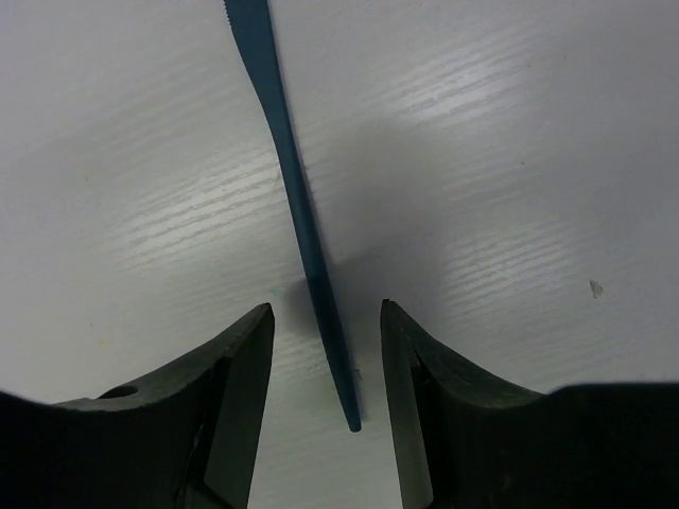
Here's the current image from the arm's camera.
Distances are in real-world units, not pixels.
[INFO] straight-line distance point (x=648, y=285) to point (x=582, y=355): 1.3 inches
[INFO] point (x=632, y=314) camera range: 5.9 inches
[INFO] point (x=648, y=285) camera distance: 5.8 inches
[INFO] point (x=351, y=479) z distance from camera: 7.1 inches
